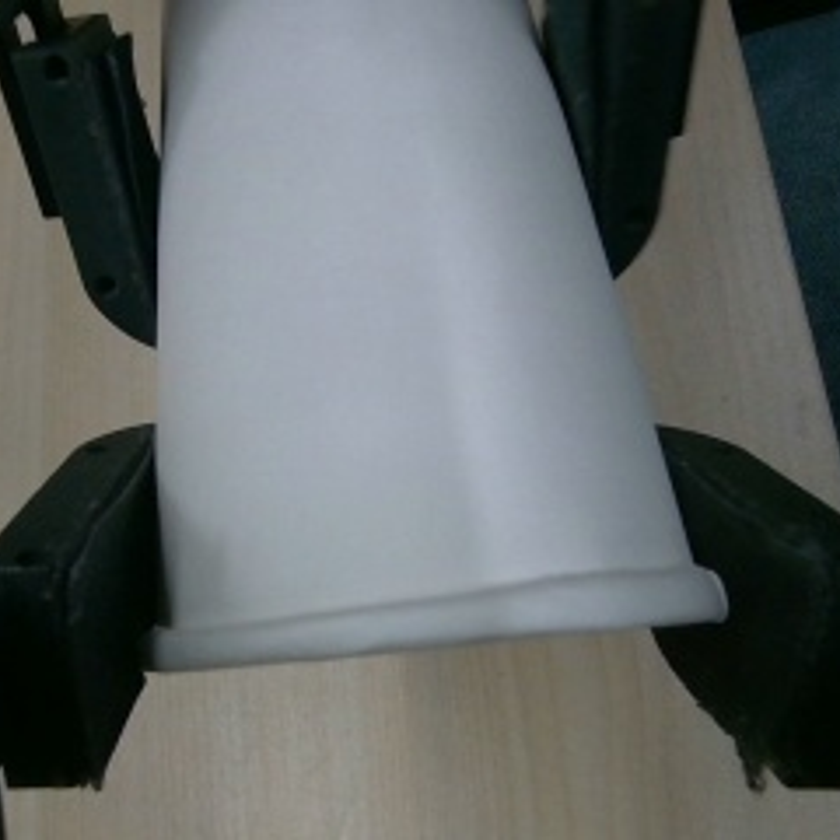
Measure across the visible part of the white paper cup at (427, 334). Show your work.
Real span ≈ 5.0 cm
Edge pixels: (159, 334), (624, 334)
Apparent span = 624 - 159 = 465 px
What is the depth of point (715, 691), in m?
0.079
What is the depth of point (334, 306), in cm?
7.4
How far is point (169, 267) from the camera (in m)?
0.094
